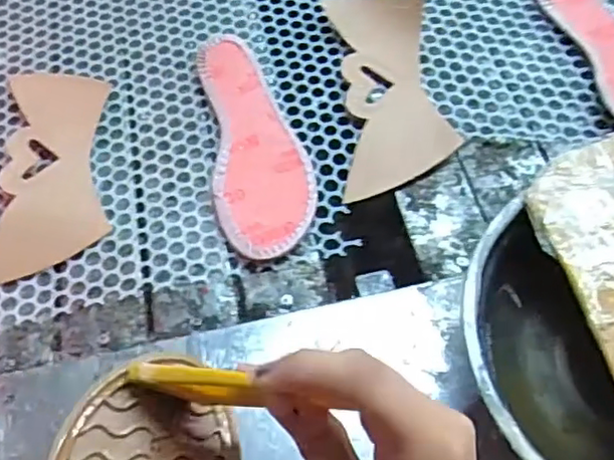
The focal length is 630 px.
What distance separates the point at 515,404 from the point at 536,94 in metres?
0.294

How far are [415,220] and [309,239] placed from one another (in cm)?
8.4

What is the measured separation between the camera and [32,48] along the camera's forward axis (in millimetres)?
597

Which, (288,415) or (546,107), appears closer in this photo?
(288,415)

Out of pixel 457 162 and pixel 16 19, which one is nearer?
pixel 457 162

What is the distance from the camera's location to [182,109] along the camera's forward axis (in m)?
0.558

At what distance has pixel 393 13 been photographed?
0.592m

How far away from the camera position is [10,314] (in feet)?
1.511

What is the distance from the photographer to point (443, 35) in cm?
59.4

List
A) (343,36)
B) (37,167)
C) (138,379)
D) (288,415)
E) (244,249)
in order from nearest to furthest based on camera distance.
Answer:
1. (288,415)
2. (138,379)
3. (244,249)
4. (37,167)
5. (343,36)

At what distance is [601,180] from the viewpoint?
1.256 feet

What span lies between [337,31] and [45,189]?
0.299m

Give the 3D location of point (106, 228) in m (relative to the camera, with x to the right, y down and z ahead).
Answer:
(-0.158, -0.001, 0.493)

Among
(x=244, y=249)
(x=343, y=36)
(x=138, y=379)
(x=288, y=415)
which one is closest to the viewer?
(x=288, y=415)

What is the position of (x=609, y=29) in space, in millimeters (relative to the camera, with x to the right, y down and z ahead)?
(271, -180, 573)

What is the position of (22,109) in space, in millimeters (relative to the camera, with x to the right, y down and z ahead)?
(-252, -107, 556)

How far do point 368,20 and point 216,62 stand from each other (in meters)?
0.149

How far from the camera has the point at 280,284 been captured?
0.469 metres

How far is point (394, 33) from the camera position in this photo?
58.1cm

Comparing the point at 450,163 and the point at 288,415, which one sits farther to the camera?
the point at 450,163

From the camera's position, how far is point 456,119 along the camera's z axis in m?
0.548

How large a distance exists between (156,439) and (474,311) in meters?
0.181

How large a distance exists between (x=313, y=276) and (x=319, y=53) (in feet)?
0.744
